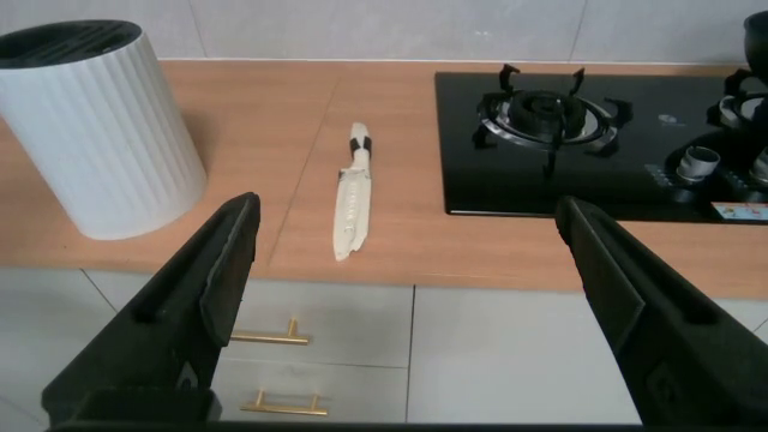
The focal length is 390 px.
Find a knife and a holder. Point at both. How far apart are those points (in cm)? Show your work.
Knife: at (352, 207), depth ≈ 46.3 cm
Holder: at (99, 130), depth ≈ 37.4 cm
Difference across the image ≈ 24.7 cm
Depth difference = 46.3 - 37.4 = 8.9 cm
Total distance = √(difference across the image² + depth difference²) = √(24.7² + 8.9²) = 26.3 cm
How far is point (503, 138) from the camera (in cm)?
58.3
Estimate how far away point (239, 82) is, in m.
0.72
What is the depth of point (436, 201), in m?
0.49
